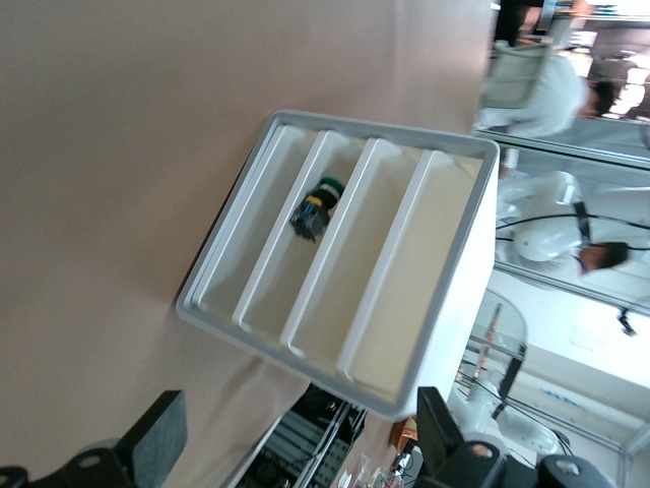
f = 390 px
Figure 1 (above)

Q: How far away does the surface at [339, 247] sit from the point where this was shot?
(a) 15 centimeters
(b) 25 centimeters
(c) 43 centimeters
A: c
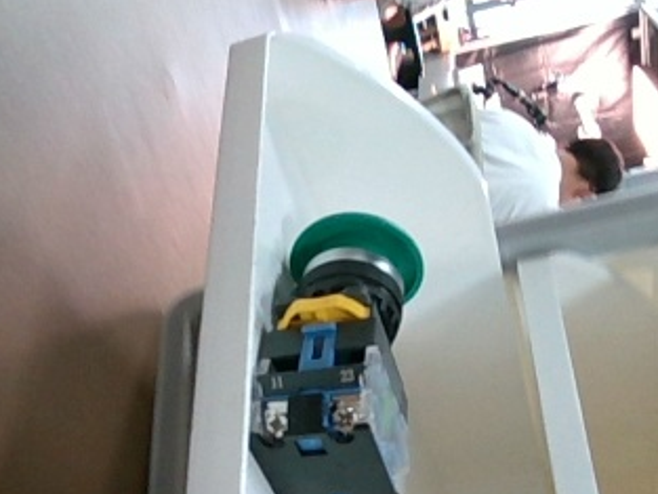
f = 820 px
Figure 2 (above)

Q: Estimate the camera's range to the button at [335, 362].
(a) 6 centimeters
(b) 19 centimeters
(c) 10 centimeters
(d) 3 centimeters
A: b
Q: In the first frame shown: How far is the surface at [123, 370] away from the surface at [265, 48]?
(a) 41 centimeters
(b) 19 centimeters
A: a
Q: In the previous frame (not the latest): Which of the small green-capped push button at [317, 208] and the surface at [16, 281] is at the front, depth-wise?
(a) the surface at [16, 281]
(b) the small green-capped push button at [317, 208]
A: a
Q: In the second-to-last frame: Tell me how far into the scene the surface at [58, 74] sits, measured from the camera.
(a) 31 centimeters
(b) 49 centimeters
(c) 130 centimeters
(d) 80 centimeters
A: a
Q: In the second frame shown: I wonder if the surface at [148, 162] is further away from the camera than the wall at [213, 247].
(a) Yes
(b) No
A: a
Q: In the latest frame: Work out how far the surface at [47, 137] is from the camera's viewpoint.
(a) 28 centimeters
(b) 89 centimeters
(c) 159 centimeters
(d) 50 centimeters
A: a
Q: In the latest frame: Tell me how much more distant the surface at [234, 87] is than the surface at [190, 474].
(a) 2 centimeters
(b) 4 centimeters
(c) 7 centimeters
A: c
